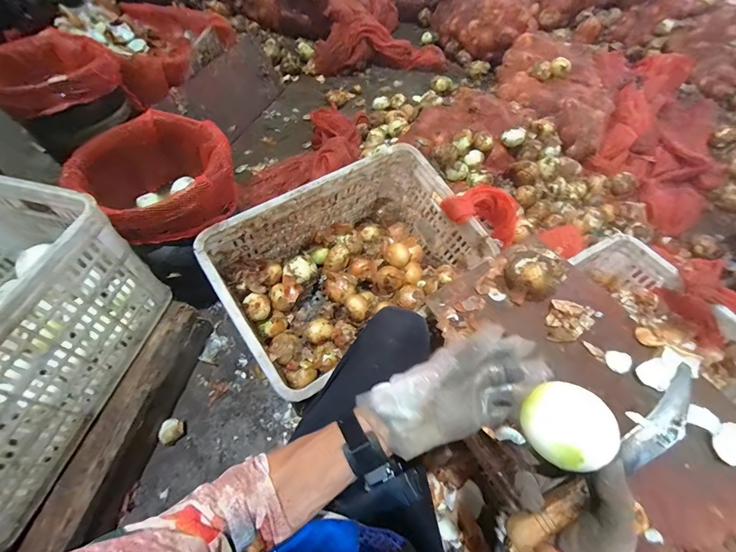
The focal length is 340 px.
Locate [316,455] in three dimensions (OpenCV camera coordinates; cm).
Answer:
(-5.0, 17.8, 33.4)

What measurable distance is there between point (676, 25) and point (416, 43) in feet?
4.450

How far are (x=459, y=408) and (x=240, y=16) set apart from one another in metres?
2.257

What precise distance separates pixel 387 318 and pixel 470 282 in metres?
0.227

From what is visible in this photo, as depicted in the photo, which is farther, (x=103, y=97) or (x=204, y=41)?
(x=204, y=41)

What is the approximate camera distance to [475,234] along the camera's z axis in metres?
0.758

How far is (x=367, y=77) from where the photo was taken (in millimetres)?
1627

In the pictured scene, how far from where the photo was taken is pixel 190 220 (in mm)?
699

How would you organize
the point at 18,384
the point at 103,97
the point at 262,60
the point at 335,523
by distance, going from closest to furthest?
the point at 335,523
the point at 18,384
the point at 103,97
the point at 262,60

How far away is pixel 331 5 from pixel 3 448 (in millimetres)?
1935

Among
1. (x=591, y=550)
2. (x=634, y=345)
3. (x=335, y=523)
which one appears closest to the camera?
(x=591, y=550)

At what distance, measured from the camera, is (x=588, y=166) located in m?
1.304

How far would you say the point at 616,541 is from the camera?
10.15 inches

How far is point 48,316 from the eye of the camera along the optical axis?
525mm

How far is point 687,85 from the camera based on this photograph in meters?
1.653

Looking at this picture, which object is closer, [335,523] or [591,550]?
[591,550]

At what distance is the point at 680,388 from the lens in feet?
0.970

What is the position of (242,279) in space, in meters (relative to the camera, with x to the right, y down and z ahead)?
(-0.279, 0.008, 0.753)

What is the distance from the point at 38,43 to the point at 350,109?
41.23 inches

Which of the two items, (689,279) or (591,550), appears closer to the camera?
(591,550)

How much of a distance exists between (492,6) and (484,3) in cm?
4.5

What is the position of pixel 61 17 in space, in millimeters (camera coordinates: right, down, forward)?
(-981, -828, 1083)

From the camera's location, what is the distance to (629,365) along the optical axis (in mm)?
552
